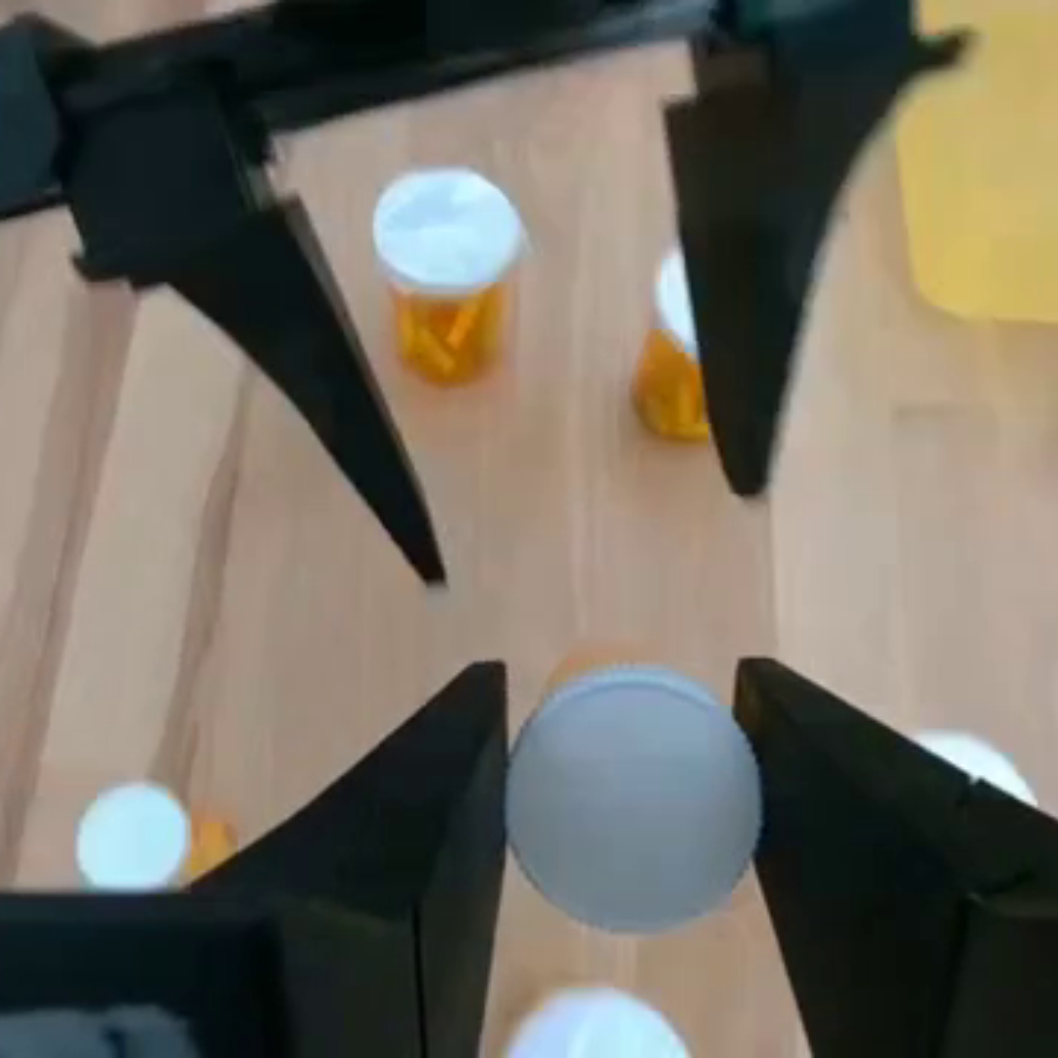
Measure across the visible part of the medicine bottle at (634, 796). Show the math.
Real size ≈ 2.6 cm
Edges: (634, 665), (634, 933)
Apparent size = 933 − 665 = 268 px
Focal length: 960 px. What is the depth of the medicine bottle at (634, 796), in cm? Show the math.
Depth = focal length × real size ÷ apparent size = 960 × 2.6 ÷ 268 = 9.3 cm
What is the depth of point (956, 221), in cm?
33.6
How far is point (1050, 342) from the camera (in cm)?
36.7
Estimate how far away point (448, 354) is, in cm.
32.8
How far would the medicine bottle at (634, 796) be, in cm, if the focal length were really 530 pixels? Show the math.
Depth = focal length × real size ÷ apparent size = 530 × 2.6 ÷ 268 = 5.1 cm
